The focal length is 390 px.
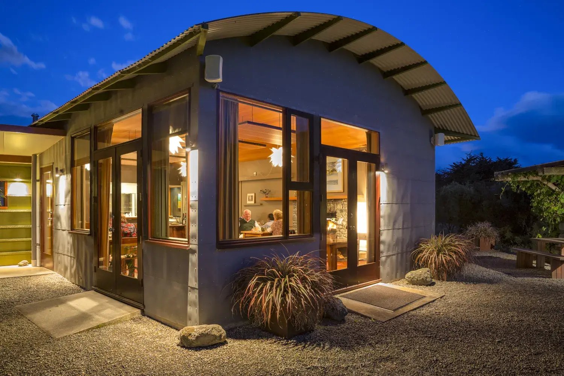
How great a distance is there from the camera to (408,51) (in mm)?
6121

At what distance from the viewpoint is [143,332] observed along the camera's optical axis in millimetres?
4246

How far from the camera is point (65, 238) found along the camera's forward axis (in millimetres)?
7250

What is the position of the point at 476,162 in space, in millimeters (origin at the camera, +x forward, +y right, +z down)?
(25125, 12579, -1665)

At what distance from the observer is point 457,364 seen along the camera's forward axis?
11.2 feet

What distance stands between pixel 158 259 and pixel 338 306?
2230 millimetres

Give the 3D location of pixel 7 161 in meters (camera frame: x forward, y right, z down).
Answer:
(8.93, -6.31, -0.62)

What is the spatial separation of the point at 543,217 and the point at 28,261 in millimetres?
12198

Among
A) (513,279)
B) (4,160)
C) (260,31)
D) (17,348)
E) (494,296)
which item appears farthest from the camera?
(4,160)

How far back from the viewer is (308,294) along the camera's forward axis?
13.1 ft

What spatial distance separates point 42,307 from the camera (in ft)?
17.0

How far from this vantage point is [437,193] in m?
16.9

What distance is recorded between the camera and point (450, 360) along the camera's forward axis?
3498mm

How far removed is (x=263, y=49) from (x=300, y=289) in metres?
2.92

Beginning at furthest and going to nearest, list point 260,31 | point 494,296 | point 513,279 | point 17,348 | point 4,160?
point 4,160 → point 513,279 → point 494,296 → point 260,31 → point 17,348

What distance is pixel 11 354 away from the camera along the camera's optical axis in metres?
3.71

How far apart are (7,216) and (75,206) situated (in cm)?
340

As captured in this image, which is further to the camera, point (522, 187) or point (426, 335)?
point (522, 187)

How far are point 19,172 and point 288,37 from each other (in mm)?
7661

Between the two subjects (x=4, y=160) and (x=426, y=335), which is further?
(x=4, y=160)

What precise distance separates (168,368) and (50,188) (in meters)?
6.69

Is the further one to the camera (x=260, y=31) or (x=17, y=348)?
(x=260, y=31)

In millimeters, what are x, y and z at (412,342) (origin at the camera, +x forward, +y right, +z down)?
(3943, 1322, 1566)
